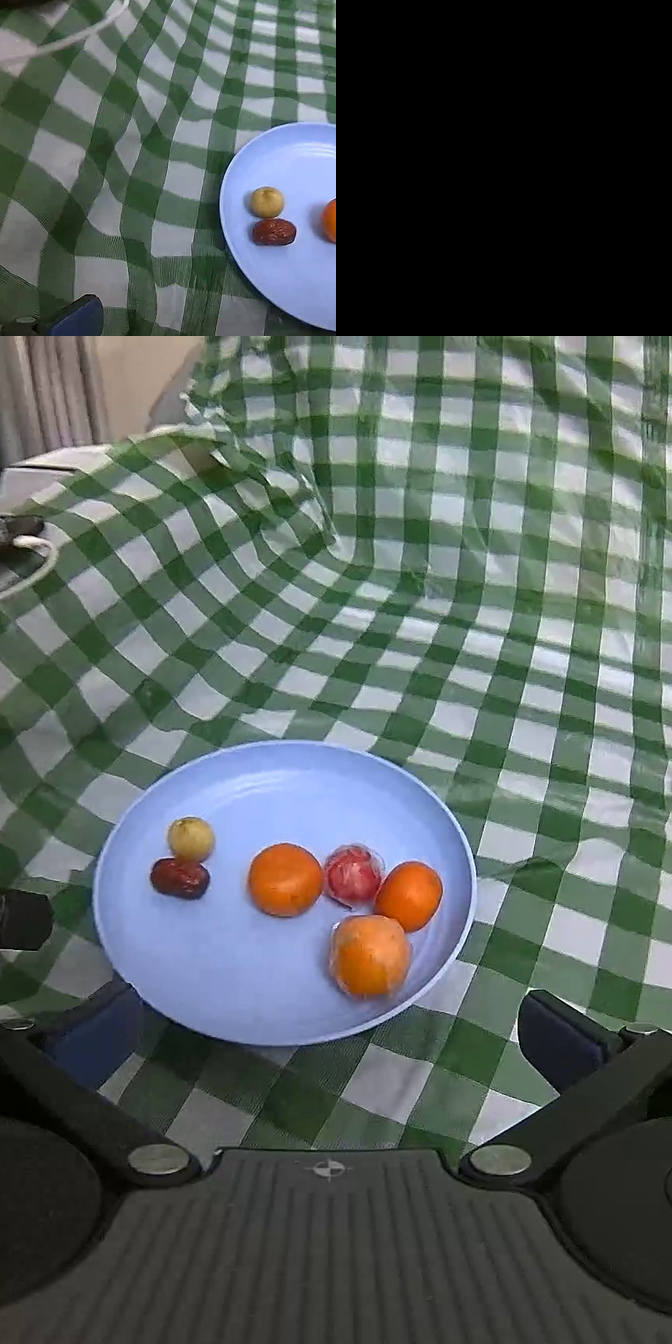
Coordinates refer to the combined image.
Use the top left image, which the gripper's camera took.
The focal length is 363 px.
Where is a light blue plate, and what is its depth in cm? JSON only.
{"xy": [312, 144], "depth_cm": 33.3}
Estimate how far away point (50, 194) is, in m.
0.18
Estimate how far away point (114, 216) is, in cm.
24.4
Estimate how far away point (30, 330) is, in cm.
8.4
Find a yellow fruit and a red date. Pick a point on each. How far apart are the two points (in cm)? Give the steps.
Yellow fruit: at (267, 201), depth ≈ 28.2 cm
Red date: at (274, 231), depth ≈ 27.1 cm
Gap across the image ≈ 2.3 cm
Depth gap = 28.2 - 27.1 = 1.1 cm
Straight-line distance = √(gap across the image² + depth gap²) = √(2.3² + 1.1²) = 2.5 cm
